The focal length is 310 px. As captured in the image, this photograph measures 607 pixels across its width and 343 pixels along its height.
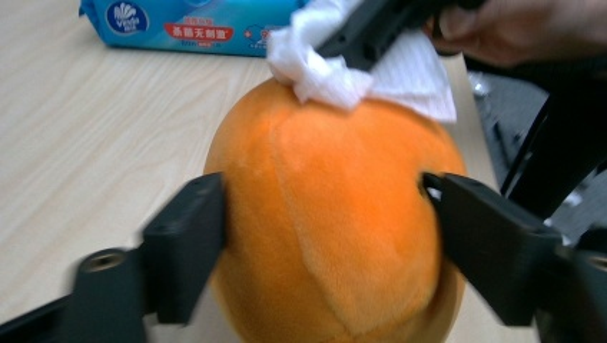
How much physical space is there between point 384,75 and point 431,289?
0.075m

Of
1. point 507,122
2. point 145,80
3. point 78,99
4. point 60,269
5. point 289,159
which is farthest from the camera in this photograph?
point 507,122

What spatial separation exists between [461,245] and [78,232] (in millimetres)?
195

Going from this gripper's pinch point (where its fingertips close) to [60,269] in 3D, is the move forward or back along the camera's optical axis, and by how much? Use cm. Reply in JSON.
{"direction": "forward", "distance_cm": 4.8}

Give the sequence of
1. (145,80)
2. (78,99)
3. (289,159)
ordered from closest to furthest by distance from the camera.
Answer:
(289,159), (78,99), (145,80)

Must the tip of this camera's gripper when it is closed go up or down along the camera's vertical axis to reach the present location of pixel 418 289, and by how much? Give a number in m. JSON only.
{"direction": "down", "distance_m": 0.022}

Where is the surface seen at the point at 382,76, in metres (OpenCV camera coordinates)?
(0.029, -0.035, 0.114)

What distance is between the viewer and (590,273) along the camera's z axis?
53mm

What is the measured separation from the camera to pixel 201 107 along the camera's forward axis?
25.5cm

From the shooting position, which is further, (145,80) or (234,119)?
(145,80)

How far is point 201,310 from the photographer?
15.6cm

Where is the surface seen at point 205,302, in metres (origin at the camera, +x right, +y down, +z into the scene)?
(-0.050, 0.067, 0.158)

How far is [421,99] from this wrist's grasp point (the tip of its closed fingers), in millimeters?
48

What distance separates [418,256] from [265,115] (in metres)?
0.060

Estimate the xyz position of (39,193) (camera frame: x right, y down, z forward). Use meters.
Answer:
(-0.162, 0.013, 0.189)

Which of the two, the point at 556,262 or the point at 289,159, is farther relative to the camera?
the point at 289,159

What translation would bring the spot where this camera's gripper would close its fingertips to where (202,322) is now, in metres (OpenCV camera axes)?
(-0.059, 0.067, 0.039)

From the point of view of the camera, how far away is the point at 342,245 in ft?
0.240

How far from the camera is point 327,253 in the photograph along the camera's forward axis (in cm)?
7.3

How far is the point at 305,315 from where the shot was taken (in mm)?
72

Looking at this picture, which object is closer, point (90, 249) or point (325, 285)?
point (325, 285)

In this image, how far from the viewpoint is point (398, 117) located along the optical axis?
0.358 feet

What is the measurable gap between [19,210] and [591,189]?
1.703 metres

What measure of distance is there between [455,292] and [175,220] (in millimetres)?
81

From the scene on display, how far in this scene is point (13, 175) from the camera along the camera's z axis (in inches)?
7.71

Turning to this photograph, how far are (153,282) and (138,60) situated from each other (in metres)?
0.289

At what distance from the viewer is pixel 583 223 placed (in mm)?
1119
